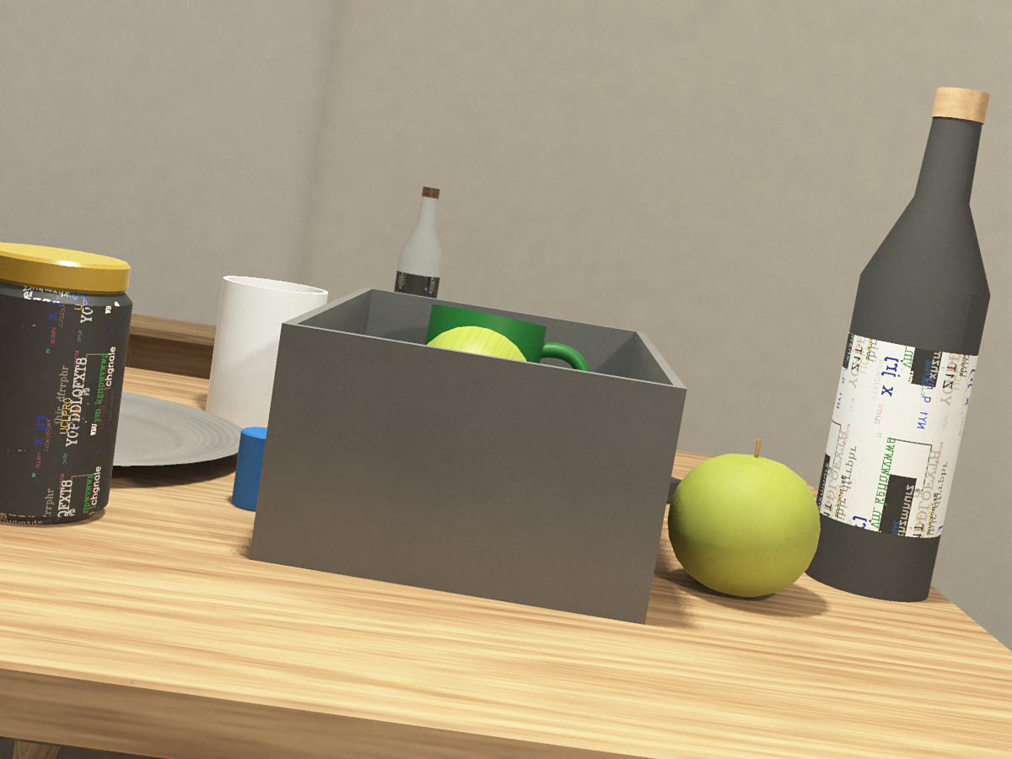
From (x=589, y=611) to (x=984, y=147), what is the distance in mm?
2843

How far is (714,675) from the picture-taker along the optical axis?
2.003ft

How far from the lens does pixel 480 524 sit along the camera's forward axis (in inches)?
26.22

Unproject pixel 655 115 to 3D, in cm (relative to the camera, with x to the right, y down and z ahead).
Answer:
(42.1, -74.3, 378.2)

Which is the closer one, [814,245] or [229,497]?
[229,497]

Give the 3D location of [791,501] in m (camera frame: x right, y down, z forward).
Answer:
(0.153, 0.065, 0.722)

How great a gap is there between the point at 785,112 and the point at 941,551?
3.913 feet

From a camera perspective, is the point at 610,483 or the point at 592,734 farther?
the point at 610,483

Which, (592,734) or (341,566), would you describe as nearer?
(592,734)

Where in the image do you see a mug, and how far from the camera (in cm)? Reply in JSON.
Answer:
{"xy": [252, 344], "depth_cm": 98.8}

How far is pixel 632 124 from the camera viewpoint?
12.566 feet

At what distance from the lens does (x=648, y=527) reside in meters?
0.663

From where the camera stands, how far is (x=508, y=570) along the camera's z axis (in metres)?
0.669

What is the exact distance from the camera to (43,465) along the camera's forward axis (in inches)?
26.11

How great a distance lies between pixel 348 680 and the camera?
1.749 ft

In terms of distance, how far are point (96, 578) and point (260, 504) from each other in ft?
0.303

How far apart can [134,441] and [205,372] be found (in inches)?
61.12

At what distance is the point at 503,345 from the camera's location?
0.778 meters
